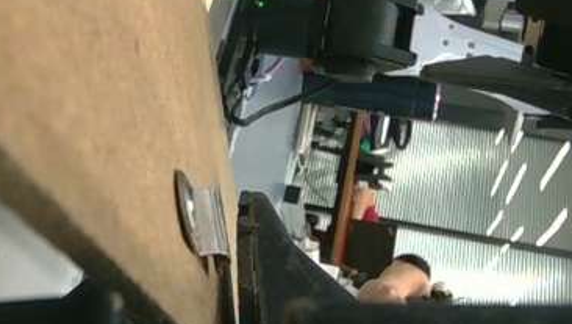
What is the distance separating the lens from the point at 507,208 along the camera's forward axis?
14.342 ft

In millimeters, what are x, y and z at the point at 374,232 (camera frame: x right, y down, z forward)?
(384, 304, 3041)

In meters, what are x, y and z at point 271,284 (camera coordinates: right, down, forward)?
(-0.002, 0.016, 0.088)

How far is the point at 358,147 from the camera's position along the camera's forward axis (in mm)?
3186

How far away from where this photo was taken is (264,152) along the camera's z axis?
859 mm

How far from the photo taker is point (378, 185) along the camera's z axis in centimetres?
334.6

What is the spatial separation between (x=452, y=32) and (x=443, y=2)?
0.393m

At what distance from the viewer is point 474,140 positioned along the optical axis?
4.516 meters

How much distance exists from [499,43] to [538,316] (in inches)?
25.12

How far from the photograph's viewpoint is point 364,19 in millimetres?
593

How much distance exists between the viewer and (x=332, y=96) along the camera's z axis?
106.5cm

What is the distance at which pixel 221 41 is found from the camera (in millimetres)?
585

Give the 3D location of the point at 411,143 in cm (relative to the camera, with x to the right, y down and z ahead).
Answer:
(81.8, -13.0, 449.5)

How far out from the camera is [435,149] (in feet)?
14.717

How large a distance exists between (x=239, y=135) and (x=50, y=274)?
384mm
